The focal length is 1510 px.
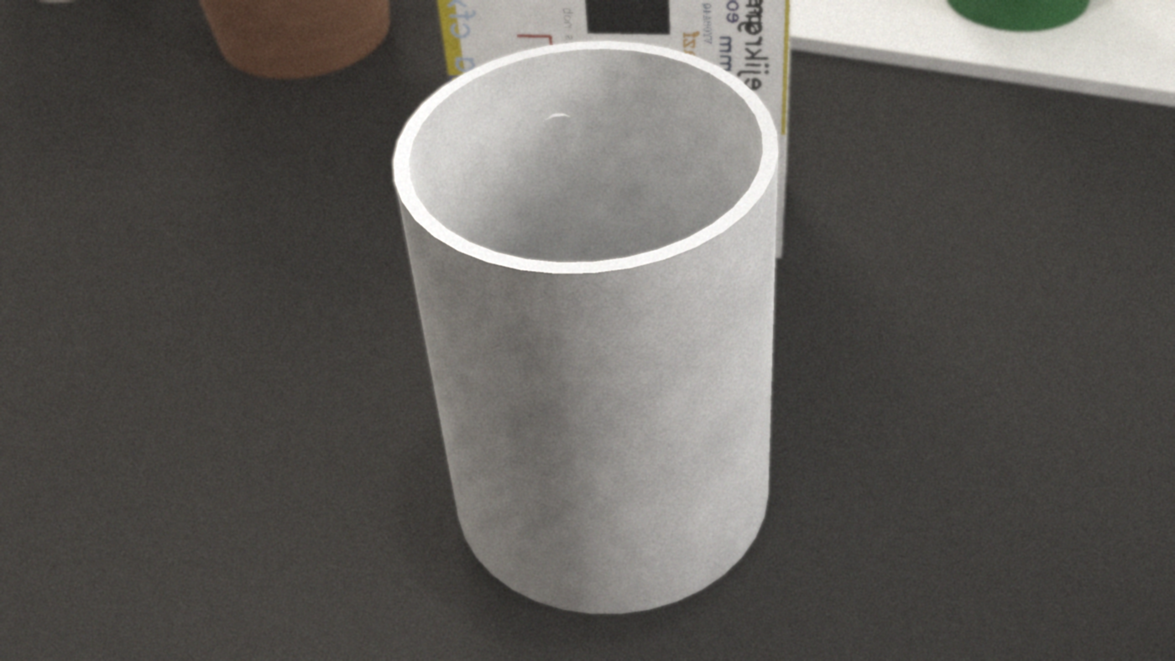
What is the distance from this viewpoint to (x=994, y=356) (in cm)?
40.5

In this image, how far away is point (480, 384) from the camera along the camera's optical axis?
31.1 centimetres

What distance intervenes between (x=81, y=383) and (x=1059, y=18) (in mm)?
331

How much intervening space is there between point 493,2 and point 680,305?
0.135 meters

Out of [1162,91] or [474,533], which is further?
[1162,91]

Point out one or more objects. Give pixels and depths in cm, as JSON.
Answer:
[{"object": "mug", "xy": [606, 359], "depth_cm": 29.5}]

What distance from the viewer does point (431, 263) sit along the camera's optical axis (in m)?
0.298

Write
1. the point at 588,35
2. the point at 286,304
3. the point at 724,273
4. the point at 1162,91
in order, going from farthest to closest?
1. the point at 1162,91
2. the point at 286,304
3. the point at 588,35
4. the point at 724,273

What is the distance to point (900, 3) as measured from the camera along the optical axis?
0.525m

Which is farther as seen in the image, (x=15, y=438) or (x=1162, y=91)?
(x=1162, y=91)

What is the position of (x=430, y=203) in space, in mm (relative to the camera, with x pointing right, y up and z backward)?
(-34, 28, -329)

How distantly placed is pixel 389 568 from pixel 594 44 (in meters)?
0.134

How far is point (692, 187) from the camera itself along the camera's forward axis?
350 mm

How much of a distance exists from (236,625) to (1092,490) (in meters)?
0.208

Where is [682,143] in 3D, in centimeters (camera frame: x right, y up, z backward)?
(2.2, 4.2, -34.4)

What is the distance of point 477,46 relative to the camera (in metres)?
0.401

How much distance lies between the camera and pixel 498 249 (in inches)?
14.25

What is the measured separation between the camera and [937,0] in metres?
0.525
